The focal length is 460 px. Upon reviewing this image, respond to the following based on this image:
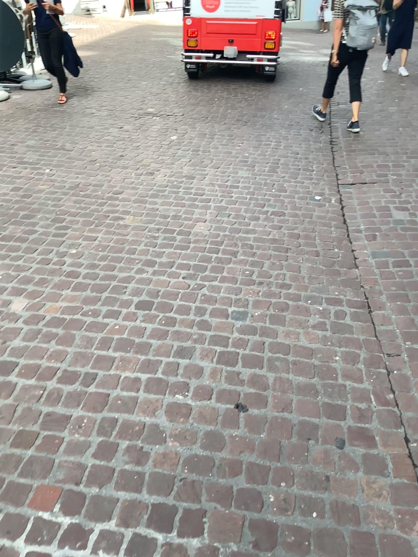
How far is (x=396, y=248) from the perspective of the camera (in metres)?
2.88

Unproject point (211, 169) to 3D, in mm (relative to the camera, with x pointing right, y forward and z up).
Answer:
(27, 4012, 894)

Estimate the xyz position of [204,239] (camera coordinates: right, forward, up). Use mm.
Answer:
(-22, 2973, 214)

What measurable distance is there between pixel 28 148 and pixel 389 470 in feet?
13.7

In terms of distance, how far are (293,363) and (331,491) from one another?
60 cm

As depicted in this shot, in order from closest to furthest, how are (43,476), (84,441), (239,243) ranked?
(43,476) < (84,441) < (239,243)

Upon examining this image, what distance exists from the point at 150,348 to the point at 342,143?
11.3ft

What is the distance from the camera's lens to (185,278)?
2.59 metres

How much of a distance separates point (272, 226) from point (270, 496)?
1.95 meters

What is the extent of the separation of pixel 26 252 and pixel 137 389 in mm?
1367

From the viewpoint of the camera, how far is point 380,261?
2.75m

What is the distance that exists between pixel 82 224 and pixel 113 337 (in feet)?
4.00

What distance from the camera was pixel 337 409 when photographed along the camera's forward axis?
5.93 ft

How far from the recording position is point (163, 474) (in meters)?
1.58

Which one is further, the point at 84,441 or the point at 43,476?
the point at 84,441

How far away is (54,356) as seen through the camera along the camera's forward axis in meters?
2.06

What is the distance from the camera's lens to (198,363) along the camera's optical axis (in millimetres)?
2029

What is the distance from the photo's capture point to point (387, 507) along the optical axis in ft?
4.87

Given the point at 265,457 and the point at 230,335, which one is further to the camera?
the point at 230,335

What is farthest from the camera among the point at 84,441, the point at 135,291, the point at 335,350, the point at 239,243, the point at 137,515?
the point at 239,243

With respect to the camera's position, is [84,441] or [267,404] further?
[267,404]

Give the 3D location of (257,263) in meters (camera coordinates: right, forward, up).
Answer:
(0.29, 2.73, 0.05)

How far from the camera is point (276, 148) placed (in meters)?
4.53
